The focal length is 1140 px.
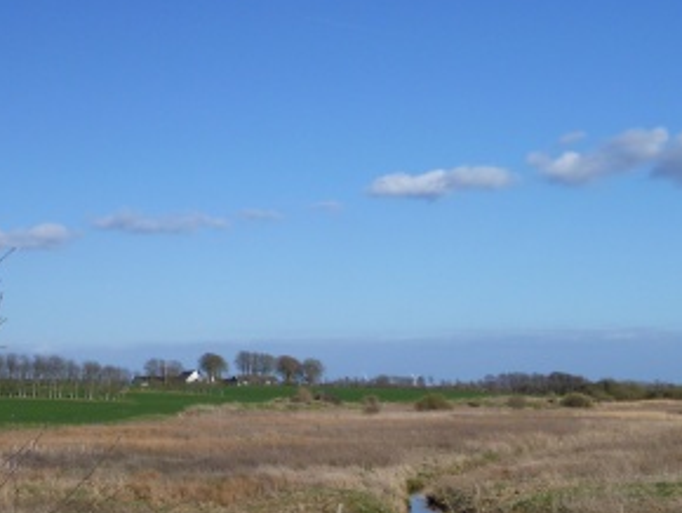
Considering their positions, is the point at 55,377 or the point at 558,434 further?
the point at 558,434

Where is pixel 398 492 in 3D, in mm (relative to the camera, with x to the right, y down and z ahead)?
(1851, 7628, 36453)

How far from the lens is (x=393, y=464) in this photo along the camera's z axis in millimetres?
42647

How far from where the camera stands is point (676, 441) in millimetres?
49526

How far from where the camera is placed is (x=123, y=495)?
31.4m

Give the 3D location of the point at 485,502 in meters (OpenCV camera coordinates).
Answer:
(4.14, 7.08, 32.25)

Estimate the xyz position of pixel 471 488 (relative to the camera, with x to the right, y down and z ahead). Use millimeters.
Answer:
(4223, 7551, 36538)

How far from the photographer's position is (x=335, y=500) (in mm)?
31800

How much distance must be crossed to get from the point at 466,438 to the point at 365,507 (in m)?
23.6

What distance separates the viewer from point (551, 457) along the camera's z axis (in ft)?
146

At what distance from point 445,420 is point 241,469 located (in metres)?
36.3

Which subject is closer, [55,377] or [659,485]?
[55,377]

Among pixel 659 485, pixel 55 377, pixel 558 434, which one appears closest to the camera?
pixel 55 377

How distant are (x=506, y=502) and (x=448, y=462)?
14.1 m

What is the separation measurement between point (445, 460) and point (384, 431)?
13.5 meters

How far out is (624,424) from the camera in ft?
223

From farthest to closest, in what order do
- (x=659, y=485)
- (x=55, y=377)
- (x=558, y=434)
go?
(x=558, y=434) > (x=659, y=485) > (x=55, y=377)

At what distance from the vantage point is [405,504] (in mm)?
34853

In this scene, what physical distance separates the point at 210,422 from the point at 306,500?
131 feet

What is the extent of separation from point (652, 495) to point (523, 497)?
12.6 ft

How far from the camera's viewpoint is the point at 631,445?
157 feet

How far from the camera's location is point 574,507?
90.3ft
